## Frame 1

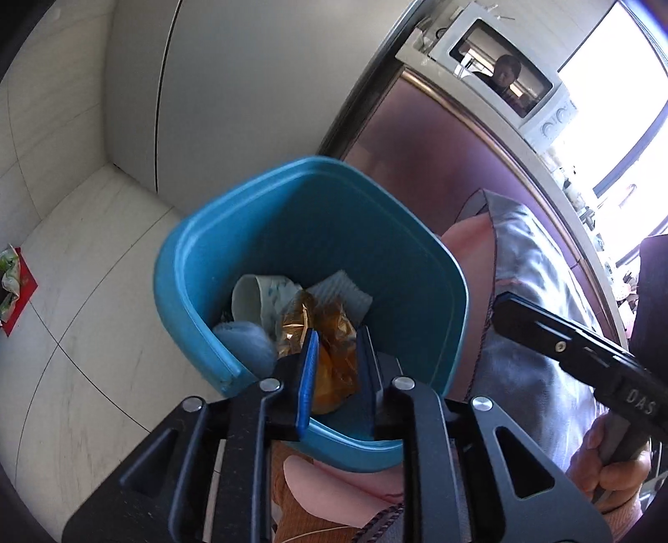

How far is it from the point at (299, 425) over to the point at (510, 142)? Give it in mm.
Estimated: 614 millimeters.

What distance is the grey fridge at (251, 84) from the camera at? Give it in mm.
417 millimeters or so.

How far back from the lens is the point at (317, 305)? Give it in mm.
Its depth is about 262 millimeters.

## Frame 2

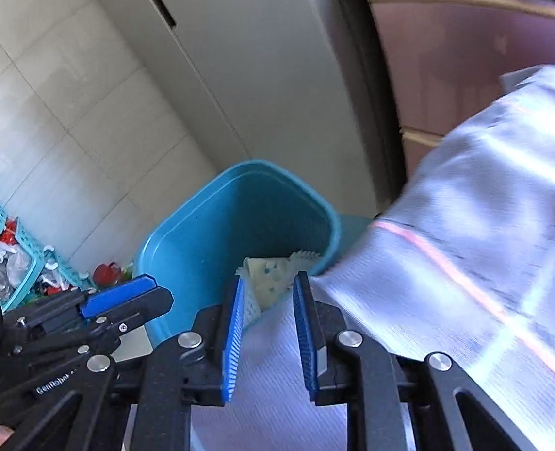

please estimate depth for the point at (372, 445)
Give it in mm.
46 millimeters or so.

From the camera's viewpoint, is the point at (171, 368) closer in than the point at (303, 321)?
Yes

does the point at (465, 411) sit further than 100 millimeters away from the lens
No

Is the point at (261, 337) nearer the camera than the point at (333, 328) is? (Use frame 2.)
No

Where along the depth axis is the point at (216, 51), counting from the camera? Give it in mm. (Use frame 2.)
Somewhere near 671 millimeters.

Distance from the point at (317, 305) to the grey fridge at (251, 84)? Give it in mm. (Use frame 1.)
Around 483 millimeters, point to point.

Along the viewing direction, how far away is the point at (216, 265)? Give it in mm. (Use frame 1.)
188 millimeters, roughly.

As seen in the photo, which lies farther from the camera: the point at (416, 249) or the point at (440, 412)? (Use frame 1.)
Looks like the point at (416, 249).

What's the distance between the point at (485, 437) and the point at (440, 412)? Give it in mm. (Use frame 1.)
Looks like 18 millimeters.

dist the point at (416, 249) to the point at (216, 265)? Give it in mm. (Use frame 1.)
Approximately 174 millimeters.

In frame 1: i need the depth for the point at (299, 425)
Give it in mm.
About 67 millimeters.

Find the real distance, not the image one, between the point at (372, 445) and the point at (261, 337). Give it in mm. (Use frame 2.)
That's roughly 109 millimeters.

